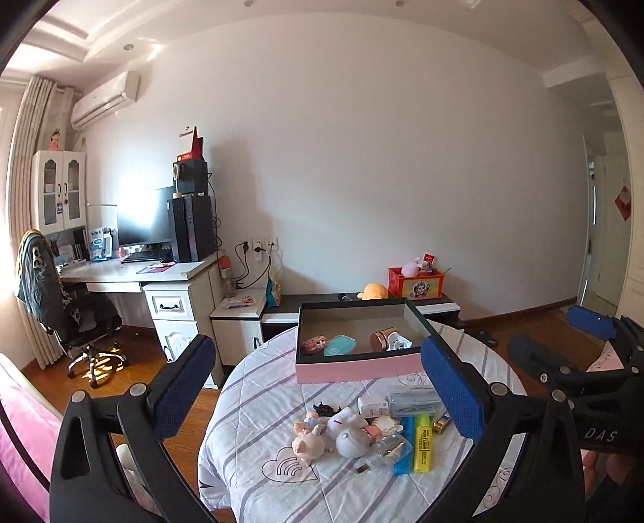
Need depth of point (219, 268) from the camera. Tell me briefly. -> I'd say 149.0cm.
Need depth of point (287, 404) from the camera. Tell me briefly. -> I'd say 35.9cm.
Need depth of point (272, 468) from the camera. Tell me briefly. -> I'd say 23.4cm.
Need depth of point (453, 380) from the camera. Tell me briefly. -> I'd say 7.5cm.
